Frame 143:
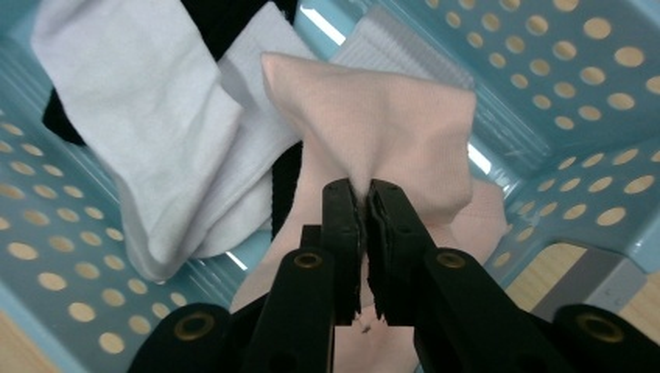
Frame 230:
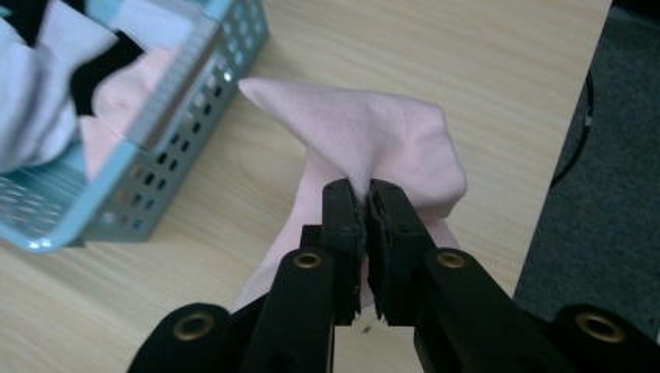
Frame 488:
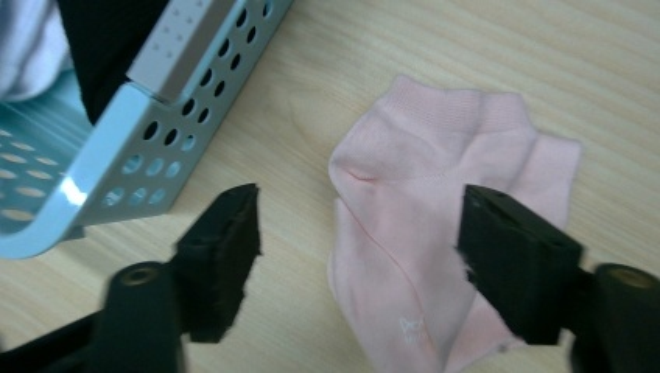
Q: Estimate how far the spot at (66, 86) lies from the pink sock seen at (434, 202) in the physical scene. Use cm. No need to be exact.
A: 21 centimeters.
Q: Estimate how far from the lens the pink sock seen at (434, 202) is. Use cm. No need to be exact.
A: 17 centimeters.
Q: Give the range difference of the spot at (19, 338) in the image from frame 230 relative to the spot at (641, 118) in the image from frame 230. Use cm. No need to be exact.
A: -69 centimeters.
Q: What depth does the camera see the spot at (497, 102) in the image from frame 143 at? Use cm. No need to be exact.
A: 18 centimeters.
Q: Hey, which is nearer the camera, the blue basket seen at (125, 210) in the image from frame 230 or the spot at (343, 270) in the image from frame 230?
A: The spot at (343, 270) in the image from frame 230.
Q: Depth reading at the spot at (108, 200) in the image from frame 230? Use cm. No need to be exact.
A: 16 centimeters.
